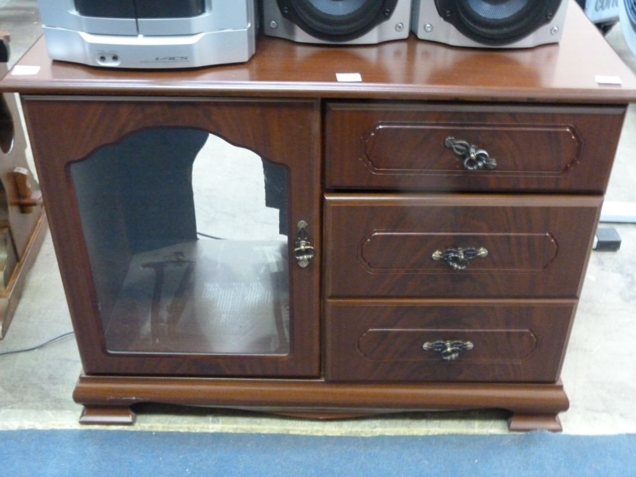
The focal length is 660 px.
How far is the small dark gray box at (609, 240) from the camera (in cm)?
146.8
